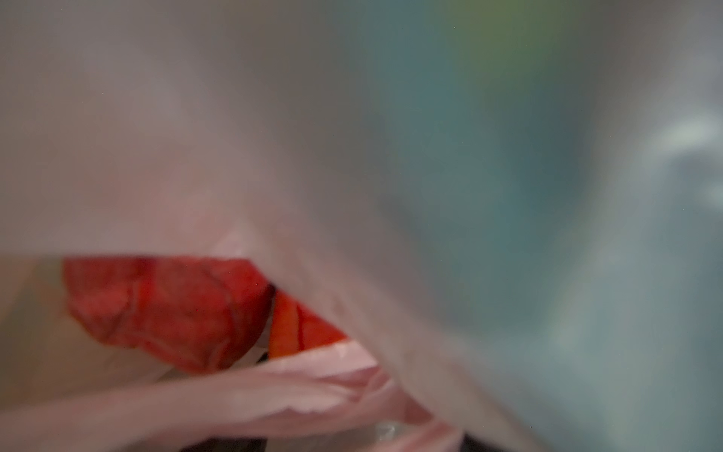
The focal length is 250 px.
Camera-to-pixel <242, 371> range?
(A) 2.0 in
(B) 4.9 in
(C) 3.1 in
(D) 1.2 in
C
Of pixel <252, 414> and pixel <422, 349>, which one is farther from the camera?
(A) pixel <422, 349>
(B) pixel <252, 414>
A
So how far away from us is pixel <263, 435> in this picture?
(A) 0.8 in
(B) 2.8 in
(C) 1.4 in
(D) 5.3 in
B
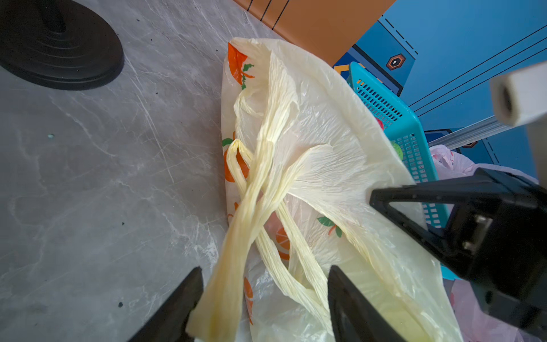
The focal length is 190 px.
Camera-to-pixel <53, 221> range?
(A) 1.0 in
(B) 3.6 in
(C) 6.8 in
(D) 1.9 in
C
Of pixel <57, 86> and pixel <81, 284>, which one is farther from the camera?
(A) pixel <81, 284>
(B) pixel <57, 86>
B
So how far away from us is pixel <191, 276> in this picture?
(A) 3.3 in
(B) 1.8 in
A
